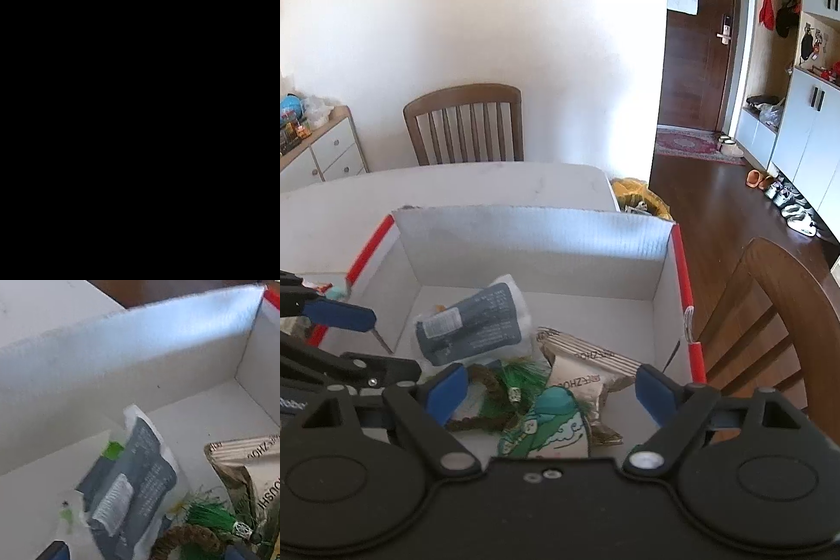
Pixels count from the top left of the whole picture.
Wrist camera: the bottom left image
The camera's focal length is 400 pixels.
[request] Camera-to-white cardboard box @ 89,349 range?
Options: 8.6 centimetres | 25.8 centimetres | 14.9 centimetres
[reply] 25.8 centimetres
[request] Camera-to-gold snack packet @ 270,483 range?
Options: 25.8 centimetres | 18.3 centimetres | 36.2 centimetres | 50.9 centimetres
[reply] 25.8 centimetres
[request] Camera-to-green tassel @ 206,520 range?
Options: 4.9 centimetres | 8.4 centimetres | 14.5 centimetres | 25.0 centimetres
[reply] 25.0 centimetres
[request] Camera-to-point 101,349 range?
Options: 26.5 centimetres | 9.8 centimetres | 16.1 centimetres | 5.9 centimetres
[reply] 26.5 centimetres
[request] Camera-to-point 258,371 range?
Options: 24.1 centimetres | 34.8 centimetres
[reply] 34.8 centimetres
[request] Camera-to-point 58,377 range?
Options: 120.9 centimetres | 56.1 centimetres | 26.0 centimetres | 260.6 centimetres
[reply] 26.0 centimetres
